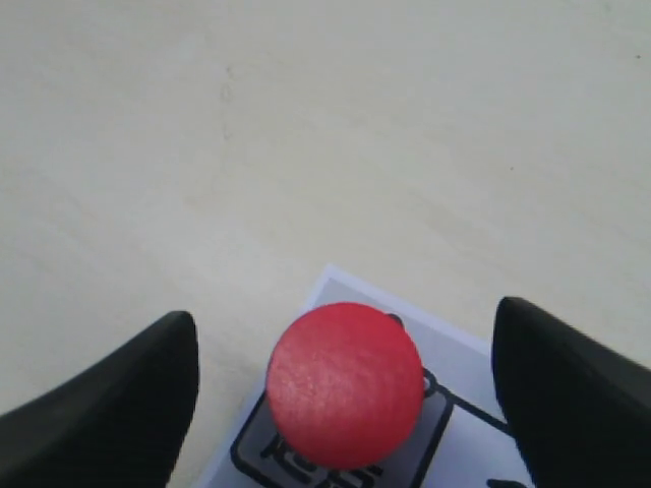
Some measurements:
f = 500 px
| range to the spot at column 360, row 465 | 0.099 meters |
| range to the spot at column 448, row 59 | 0.209 meters |
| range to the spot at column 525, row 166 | 0.185 meters |
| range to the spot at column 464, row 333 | 0.097 meters |
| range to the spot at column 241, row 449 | 0.095 meters |
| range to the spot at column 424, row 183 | 0.185 meters |
